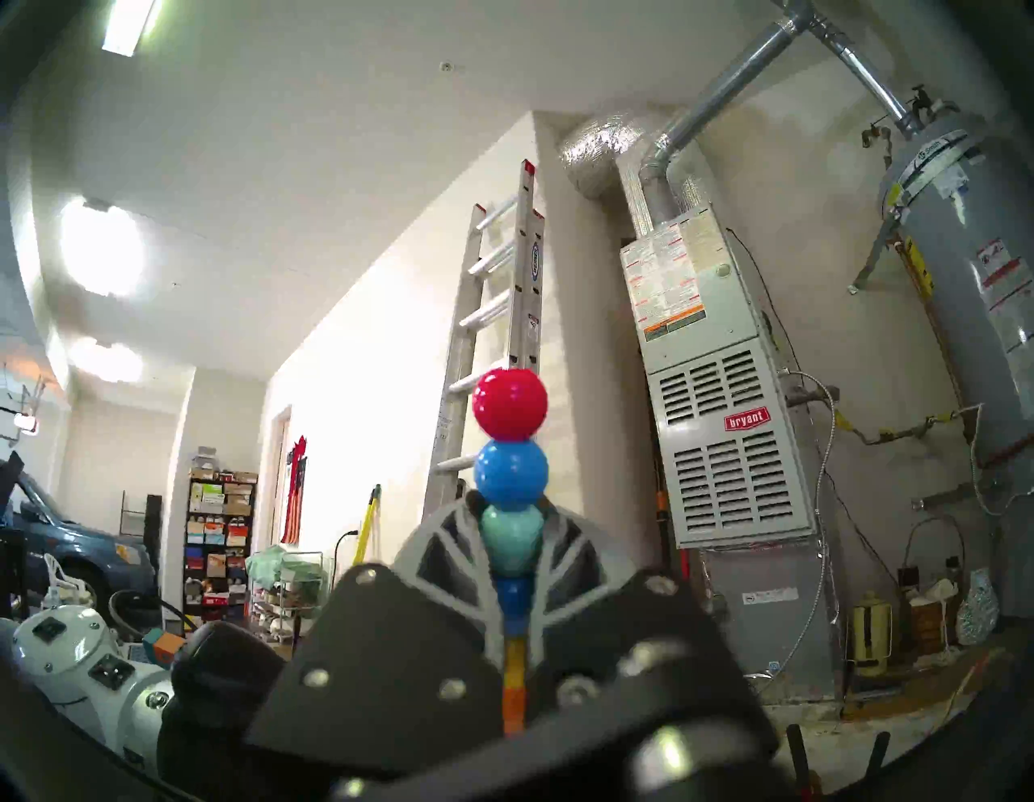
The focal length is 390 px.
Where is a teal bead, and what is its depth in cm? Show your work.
Position in the image: (511, 536)
Opposite edges: (512, 511), (512, 576)
Apparent span = 576 - 511 = 65 px
Actual span ≈ 1.7 cm
Depth = focal length · actual span / apparent span = 390 · 1.7 / 65 = 10.2 cm
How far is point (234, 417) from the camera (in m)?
4.582
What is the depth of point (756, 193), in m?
1.783
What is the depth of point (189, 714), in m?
0.098
